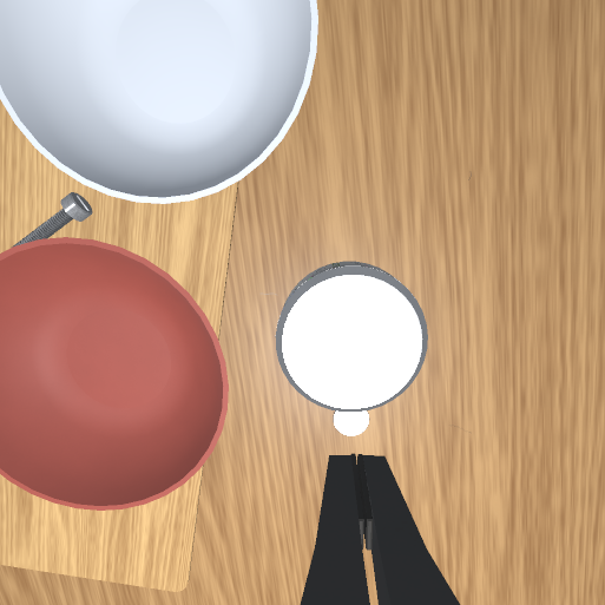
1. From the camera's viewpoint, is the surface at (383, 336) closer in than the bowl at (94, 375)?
Yes.
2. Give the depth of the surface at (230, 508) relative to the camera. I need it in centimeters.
About 29.1 centimeters from the camera.
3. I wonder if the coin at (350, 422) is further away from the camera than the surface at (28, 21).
Yes.
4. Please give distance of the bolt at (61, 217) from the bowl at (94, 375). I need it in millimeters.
The distance is about 99 millimeters.
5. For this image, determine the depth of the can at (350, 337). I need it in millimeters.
228 millimeters from the camera.
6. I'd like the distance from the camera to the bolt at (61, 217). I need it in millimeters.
It's about 243 millimeters away.
